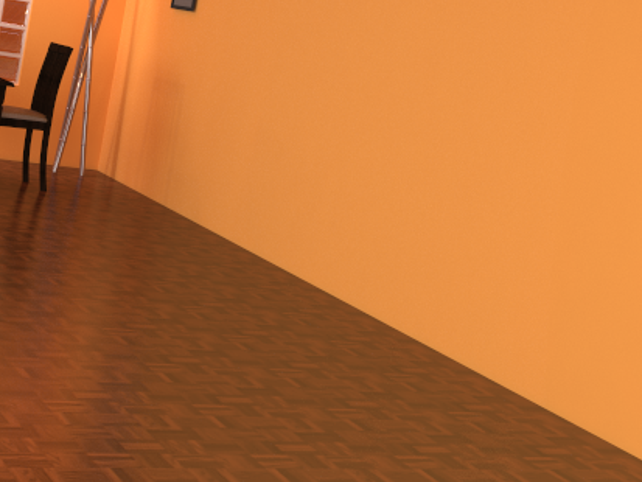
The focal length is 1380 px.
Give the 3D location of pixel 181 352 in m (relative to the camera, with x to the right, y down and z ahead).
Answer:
(-0.44, 0.35, 4.52)

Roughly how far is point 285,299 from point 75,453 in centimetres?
240

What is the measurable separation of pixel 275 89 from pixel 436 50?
1470 mm

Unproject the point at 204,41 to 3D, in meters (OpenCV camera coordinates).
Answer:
(-0.64, -1.10, 7.59)

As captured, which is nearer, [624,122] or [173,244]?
[624,122]

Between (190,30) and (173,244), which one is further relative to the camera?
(190,30)

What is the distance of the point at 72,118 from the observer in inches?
338

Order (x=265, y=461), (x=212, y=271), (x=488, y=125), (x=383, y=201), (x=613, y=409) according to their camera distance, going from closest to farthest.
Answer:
(x=265, y=461)
(x=613, y=409)
(x=488, y=125)
(x=383, y=201)
(x=212, y=271)

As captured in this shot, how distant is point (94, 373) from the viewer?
13.4 feet

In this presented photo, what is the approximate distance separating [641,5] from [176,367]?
1839 millimetres

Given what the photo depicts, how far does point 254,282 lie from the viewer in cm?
597

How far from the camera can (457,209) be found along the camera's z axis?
202 inches

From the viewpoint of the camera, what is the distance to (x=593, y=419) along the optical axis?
434 cm

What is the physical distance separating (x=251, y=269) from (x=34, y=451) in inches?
117

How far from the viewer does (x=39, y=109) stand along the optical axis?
25.4 ft

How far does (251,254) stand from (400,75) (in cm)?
147

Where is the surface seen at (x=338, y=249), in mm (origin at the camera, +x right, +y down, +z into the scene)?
(75, 34, 5964)

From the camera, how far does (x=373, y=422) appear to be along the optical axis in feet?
13.3

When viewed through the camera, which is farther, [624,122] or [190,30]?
[190,30]

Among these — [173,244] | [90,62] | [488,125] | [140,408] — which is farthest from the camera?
[90,62]

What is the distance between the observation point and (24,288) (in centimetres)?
508

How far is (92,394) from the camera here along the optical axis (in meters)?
3.88

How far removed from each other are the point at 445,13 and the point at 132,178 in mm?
3498
